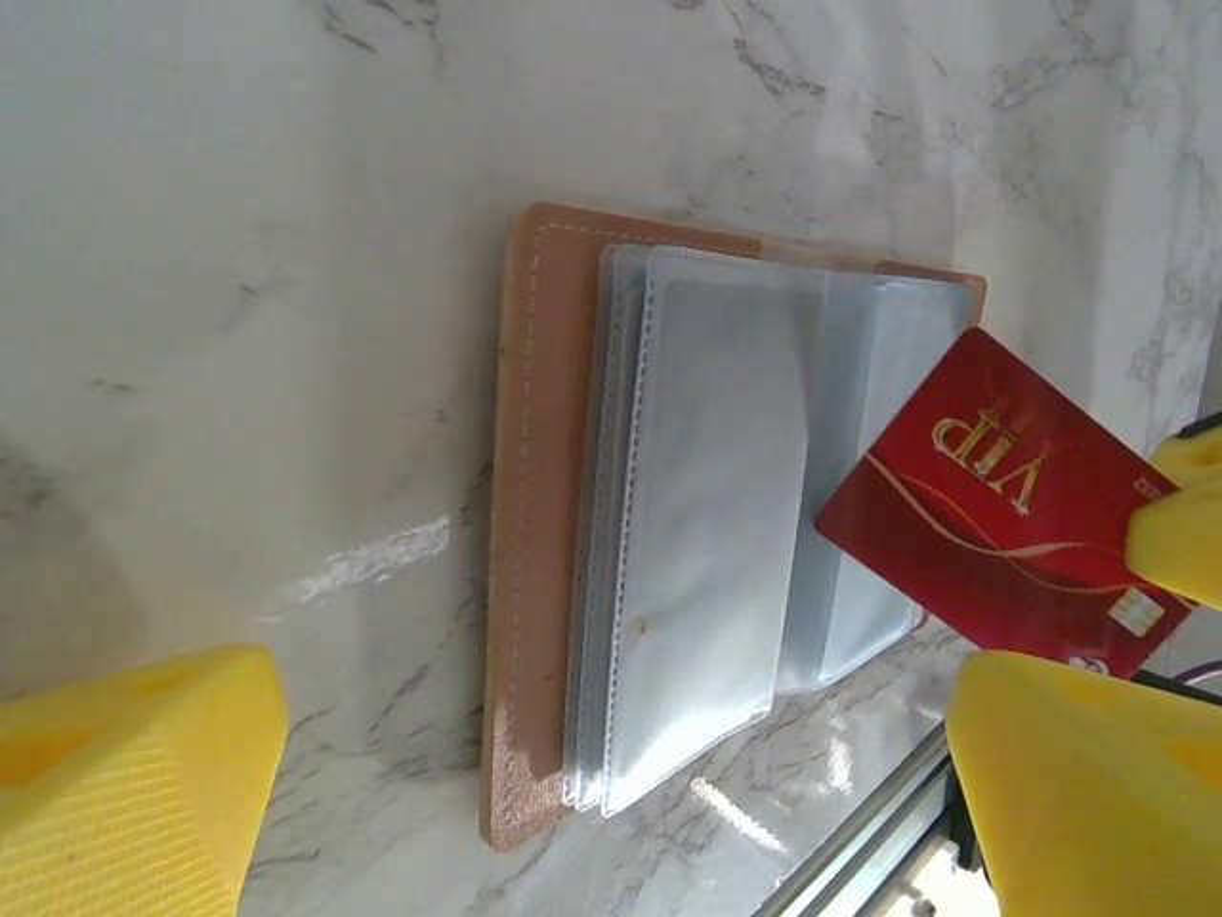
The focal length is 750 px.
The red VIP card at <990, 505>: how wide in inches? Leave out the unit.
2.1
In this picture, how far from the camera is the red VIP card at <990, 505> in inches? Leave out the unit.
6.2
